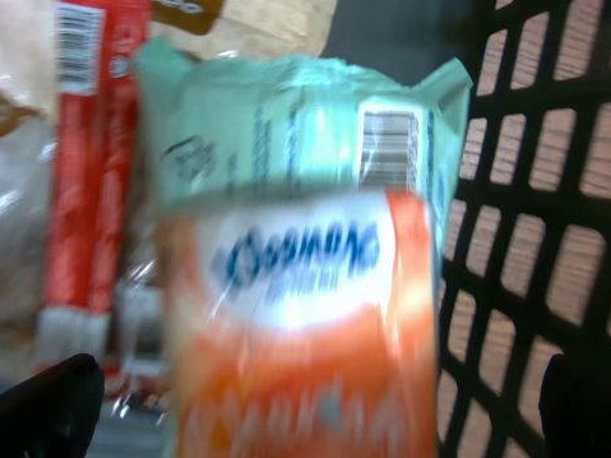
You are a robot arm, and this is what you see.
With fake shallow focus locked on the nearest part of the scene, which of the red packet seen at (101, 29) or the teal packet seen at (294, 123) would look softer? Answer: the red packet
Going left to right through the image, is the teal packet seen at (294, 123) the first of the teal packet seen at (294, 123) and the barcode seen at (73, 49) you would count? Answer: no
Which horizontal direction in the camera image points from the teal packet seen at (294, 123) toward the barcode: right or left? Answer: left
For the teal packet seen at (294, 123) and the barcode to be equally far from the camera by moving only the teal packet seen at (294, 123), should the teal packet seen at (294, 123) go away from the camera or toward the camera? Answer: away from the camera
Working up from the photo's lower edge, would the barcode be met sooner than the teal packet seen at (294, 123)? Answer: no
